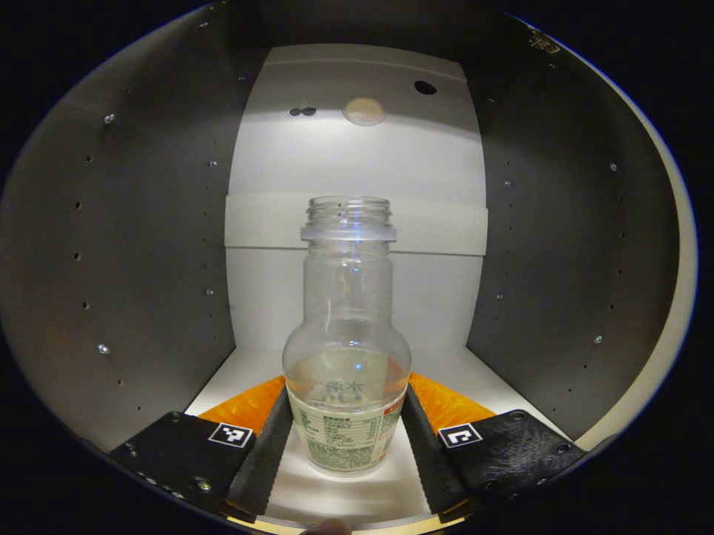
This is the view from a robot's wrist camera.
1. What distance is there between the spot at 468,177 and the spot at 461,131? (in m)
approximately 0.089m
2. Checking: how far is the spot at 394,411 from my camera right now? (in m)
approximately 0.090m
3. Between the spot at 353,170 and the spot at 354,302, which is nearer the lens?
the spot at 354,302
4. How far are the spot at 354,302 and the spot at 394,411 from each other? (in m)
approximately 0.063m
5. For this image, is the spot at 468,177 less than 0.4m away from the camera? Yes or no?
yes
